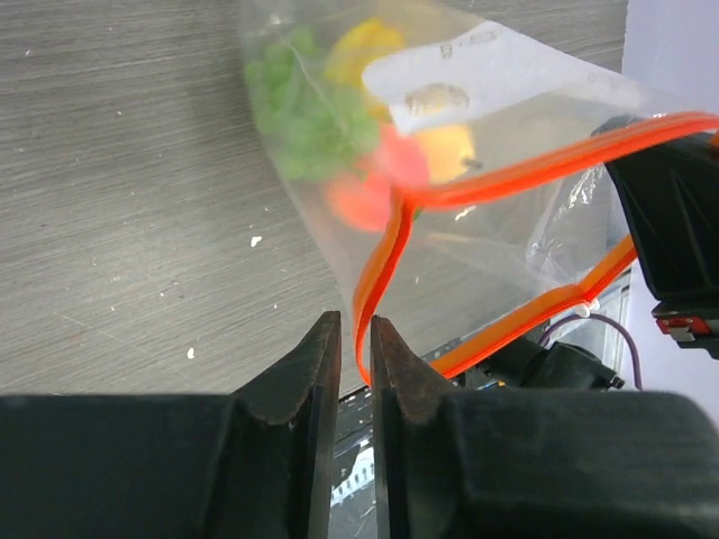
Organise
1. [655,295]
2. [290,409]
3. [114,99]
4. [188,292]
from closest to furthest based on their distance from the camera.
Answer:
[290,409] → [655,295] → [114,99] → [188,292]

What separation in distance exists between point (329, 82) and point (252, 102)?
2.39 inches

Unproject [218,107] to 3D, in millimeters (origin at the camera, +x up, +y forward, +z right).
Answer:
(120, 319, -103)

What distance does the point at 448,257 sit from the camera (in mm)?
490

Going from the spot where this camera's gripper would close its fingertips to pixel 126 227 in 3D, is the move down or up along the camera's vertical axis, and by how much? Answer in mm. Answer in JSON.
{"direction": "up", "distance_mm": 48}

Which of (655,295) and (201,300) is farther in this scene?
(201,300)

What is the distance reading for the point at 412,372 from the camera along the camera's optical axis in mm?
92

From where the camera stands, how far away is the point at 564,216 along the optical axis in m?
0.58

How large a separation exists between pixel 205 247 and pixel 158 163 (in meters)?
0.07

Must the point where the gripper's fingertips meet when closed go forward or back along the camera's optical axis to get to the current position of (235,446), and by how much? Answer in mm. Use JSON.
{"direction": "back", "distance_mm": 111}

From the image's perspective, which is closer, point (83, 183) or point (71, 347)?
point (83, 183)

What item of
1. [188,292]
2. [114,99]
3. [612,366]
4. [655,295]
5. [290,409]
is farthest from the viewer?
[612,366]

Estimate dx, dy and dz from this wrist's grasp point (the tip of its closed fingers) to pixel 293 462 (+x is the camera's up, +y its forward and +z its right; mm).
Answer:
(-6, -97, -6)

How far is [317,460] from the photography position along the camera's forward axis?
0.08m

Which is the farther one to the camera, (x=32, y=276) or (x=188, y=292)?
(x=188, y=292)

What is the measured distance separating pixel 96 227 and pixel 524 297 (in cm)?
49.4

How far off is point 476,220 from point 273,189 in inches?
9.52

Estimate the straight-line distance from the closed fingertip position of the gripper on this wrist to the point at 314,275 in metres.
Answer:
0.26

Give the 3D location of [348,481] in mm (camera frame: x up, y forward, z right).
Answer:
(-239, 501, -13)

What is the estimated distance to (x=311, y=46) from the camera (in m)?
0.33

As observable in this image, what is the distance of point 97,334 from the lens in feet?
1.05

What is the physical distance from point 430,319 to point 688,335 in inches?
12.96

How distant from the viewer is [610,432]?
3.3cm

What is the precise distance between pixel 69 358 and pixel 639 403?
1.202 ft

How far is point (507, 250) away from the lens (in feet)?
1.77

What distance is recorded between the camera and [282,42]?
32.9 centimetres

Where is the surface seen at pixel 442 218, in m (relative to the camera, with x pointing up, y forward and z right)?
(0.056, 0.465, 0.086)
